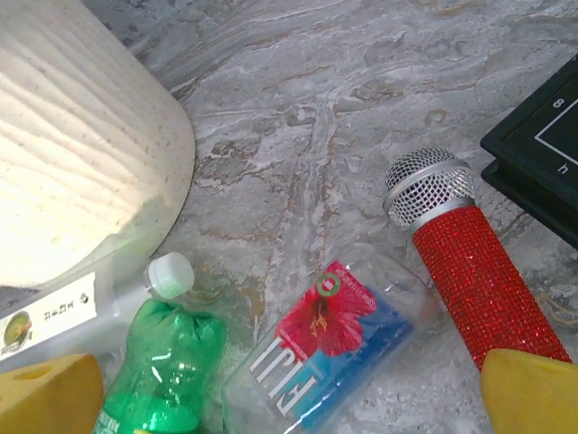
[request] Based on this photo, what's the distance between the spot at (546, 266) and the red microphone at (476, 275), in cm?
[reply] 5.4 cm
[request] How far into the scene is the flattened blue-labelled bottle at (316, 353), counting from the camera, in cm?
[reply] 19.1 cm
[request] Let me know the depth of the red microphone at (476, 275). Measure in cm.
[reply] 18.4 cm
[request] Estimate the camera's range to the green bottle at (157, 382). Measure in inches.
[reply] 8.8 in
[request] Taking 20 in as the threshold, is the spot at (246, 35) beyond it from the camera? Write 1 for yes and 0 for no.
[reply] 0
